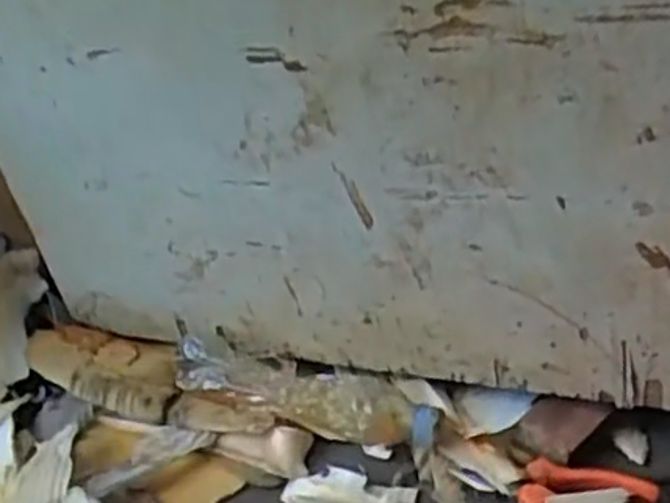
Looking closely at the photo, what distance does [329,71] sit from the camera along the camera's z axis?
0.586 m

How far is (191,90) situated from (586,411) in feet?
1.255

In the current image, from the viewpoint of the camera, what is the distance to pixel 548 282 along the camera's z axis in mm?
645

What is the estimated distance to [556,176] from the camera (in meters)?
0.583

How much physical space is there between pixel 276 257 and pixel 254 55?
18.0 cm

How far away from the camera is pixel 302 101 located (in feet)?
1.999

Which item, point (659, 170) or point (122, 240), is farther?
point (122, 240)

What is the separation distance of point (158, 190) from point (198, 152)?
0.185ft

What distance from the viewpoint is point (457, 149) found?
596 mm

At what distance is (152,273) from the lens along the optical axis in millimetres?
788

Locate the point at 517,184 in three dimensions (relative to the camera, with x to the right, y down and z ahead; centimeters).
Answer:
(11.9, -4.4, 59.7)

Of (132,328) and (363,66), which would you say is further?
(132,328)

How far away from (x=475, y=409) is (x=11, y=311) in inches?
17.12

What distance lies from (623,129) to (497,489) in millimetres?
298

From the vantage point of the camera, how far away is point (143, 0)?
23.97 inches

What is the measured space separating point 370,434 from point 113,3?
0.371 m

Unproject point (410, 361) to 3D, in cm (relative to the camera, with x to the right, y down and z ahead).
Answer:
(6.2, 8.8, 74.5)

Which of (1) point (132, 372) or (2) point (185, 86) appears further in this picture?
(1) point (132, 372)

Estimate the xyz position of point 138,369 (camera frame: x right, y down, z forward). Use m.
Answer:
(-0.173, 0.104, 0.828)

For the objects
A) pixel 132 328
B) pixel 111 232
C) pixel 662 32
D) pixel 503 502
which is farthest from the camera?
pixel 132 328

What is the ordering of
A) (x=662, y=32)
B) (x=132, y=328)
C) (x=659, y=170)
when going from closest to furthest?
(x=662, y=32), (x=659, y=170), (x=132, y=328)

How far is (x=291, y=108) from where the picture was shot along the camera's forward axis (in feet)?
2.023

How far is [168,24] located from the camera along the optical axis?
61.6cm
